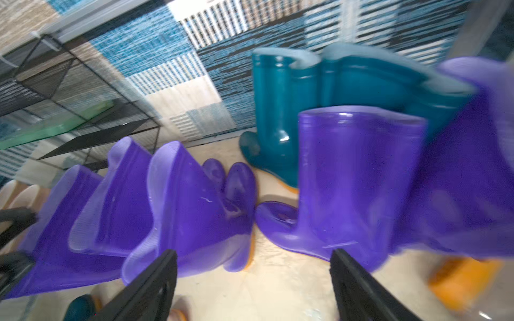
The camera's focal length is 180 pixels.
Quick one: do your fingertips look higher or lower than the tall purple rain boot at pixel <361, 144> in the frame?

Lower

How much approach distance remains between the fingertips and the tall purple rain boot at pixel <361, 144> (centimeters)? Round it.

~15 cm

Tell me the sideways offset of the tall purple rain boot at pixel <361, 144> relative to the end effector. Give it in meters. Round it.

Right by 0.13 m

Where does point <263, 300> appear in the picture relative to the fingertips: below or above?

Below

